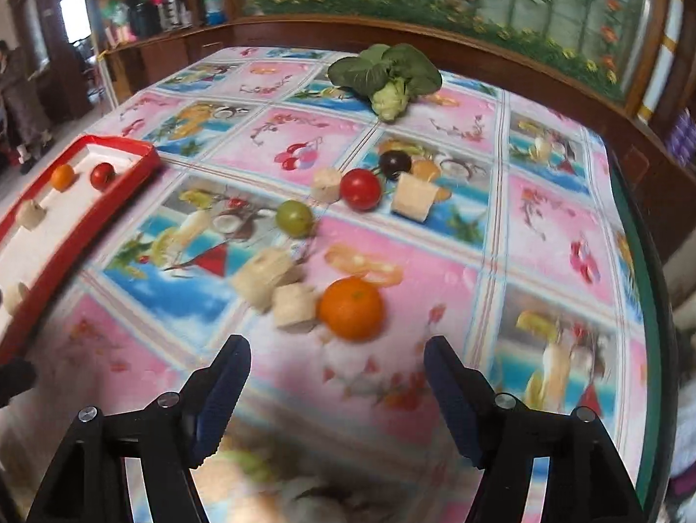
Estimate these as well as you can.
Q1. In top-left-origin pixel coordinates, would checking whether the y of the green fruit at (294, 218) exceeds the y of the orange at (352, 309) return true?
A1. no

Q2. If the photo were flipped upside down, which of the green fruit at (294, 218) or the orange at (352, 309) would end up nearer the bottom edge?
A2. the green fruit

